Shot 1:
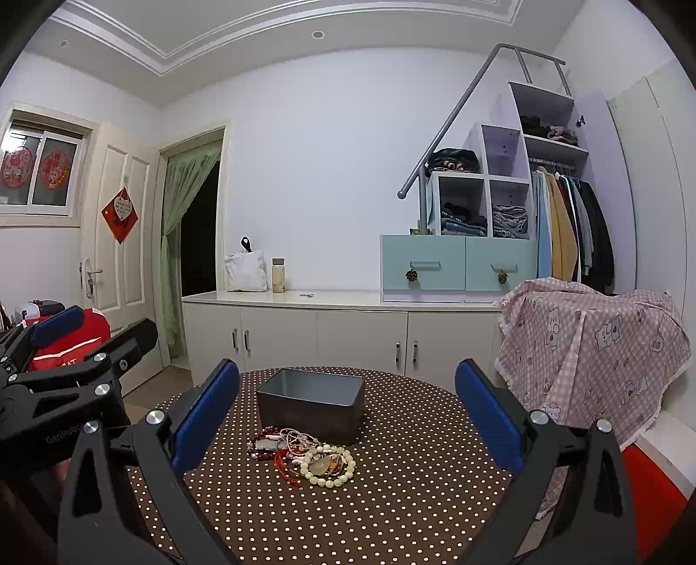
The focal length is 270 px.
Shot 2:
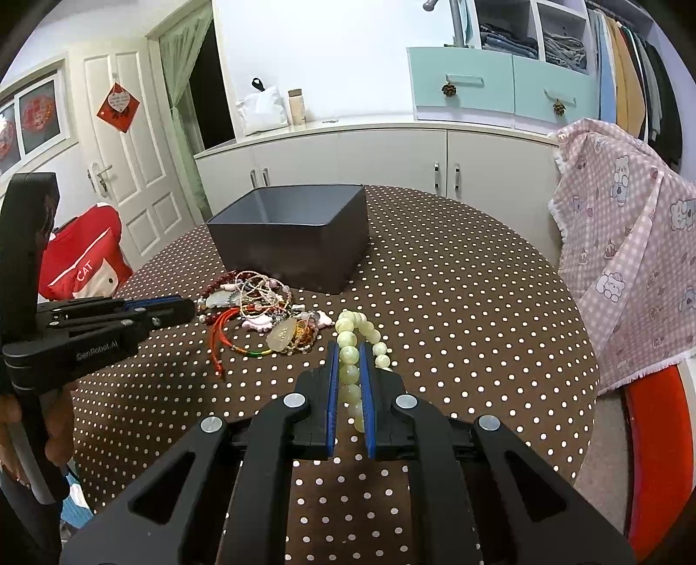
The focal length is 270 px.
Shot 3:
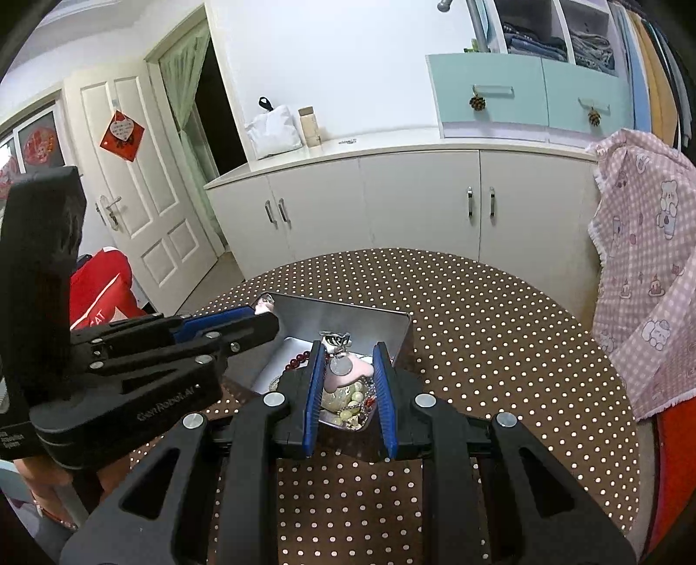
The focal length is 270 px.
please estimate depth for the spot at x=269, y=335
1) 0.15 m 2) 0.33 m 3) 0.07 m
1) 0.15 m
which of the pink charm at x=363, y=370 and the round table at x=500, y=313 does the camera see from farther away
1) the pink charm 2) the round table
2) the round table
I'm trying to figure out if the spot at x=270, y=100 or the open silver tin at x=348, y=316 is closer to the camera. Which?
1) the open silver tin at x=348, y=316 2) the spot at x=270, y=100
1) the open silver tin at x=348, y=316
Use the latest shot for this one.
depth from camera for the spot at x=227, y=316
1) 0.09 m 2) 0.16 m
2) 0.16 m
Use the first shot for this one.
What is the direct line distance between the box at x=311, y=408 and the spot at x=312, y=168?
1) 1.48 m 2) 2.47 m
1) 1.48 m
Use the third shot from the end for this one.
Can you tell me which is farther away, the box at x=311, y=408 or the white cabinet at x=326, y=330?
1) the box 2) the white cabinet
2) the white cabinet
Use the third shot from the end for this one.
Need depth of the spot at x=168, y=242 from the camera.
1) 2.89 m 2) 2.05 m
2) 2.05 m
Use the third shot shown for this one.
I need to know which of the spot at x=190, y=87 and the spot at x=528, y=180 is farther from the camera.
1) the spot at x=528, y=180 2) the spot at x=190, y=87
2) the spot at x=190, y=87
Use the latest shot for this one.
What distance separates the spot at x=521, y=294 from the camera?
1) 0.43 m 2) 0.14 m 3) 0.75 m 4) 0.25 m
4) 0.25 m
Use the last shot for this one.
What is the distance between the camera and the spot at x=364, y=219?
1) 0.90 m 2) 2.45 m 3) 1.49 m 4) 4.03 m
1) 0.90 m
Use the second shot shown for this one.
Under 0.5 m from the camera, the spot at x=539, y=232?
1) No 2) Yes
1) No
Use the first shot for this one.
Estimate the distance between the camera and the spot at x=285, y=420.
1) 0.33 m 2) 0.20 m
1) 0.33 m
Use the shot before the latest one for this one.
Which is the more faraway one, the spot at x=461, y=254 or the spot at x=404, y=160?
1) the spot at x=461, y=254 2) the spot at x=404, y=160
2) the spot at x=404, y=160
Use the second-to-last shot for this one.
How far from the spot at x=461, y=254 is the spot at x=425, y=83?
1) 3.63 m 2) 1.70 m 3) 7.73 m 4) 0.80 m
4) 0.80 m
